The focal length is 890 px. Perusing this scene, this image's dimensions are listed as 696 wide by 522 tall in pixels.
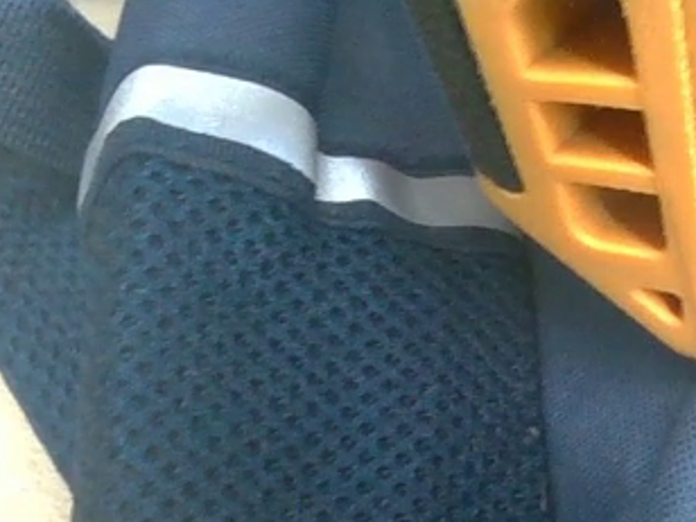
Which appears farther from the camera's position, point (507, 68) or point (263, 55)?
point (263, 55)

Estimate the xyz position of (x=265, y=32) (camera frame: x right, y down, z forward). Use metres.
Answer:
(-0.011, -0.032, 0.134)

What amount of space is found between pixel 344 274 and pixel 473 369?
2.2 centimetres

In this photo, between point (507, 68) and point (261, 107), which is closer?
point (507, 68)

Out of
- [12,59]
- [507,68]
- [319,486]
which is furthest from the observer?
[12,59]

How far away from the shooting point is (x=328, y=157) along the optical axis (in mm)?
133

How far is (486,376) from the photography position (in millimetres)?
122

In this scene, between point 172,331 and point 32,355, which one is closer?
point 172,331

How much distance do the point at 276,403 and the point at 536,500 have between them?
1.44 inches

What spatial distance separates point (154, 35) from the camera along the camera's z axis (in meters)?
0.133

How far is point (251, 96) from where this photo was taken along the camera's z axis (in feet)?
0.423

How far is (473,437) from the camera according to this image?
0.116 m

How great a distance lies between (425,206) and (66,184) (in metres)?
0.075

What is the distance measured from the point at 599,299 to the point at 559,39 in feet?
0.167

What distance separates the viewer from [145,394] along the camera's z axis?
0.353 feet

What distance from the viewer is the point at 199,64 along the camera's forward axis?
0.425 feet

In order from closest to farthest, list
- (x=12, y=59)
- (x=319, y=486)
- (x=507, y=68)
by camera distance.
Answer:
(x=507, y=68) < (x=319, y=486) < (x=12, y=59)

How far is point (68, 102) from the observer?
0.546ft

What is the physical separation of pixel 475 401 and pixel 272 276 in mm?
32

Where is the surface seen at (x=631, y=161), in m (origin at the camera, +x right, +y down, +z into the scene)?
(0.026, -0.009, 0.081)

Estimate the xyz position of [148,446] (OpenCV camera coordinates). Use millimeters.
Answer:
(-23, 22, 105)

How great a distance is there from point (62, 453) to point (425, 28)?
11.0 cm

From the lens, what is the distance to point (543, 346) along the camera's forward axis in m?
0.125
